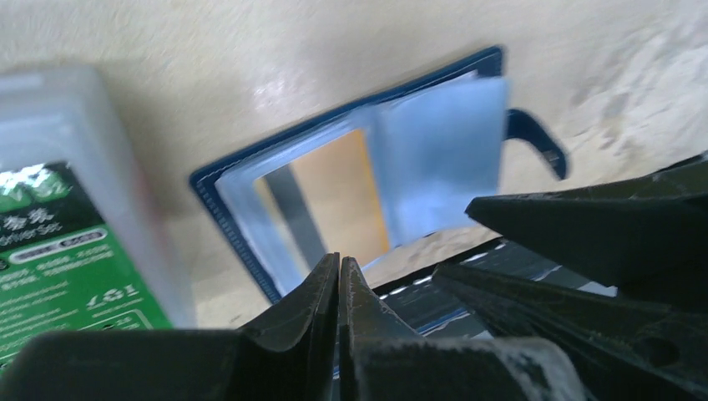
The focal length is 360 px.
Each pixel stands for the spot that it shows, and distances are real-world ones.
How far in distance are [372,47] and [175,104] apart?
0.269ft

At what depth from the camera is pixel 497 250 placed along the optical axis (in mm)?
282

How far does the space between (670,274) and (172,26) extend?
204 mm

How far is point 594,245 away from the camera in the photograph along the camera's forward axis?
14.9cm

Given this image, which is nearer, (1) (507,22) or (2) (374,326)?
(2) (374,326)

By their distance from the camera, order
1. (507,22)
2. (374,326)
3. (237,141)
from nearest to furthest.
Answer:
(374,326) → (237,141) → (507,22)

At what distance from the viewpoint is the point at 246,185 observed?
0.148 m

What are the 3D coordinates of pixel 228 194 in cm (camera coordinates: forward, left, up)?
(14.9, 5.5, 0.4)

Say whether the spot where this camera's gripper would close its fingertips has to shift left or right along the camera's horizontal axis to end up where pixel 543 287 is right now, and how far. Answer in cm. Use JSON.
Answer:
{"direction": "right", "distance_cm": 7.2}

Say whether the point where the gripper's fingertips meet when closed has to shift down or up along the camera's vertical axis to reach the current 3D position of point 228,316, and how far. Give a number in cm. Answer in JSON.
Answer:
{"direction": "down", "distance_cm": 3.9}

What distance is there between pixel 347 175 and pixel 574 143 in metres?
0.183

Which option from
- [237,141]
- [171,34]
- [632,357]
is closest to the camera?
[632,357]

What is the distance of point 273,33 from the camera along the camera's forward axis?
0.133 metres

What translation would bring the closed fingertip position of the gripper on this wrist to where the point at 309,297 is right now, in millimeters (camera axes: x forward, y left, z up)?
(-52, 6, -1)

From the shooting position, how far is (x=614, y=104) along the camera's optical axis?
24.9 cm

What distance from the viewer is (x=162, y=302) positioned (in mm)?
126

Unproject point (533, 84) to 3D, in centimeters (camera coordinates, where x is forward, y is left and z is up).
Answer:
(20.5, -10.0, 6.8)

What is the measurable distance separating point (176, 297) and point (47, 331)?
3.7cm

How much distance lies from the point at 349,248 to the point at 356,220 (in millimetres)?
19

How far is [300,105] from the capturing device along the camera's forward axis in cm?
15.2

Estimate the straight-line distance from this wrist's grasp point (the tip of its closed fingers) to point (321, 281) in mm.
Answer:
38

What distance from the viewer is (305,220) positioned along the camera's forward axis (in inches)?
6.83

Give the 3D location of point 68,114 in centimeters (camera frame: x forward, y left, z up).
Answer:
(8.6, 7.1, 2.2)

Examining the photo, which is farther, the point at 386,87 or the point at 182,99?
the point at 386,87

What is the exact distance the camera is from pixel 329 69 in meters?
0.149

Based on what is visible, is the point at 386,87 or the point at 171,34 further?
the point at 386,87

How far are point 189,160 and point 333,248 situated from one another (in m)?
0.084
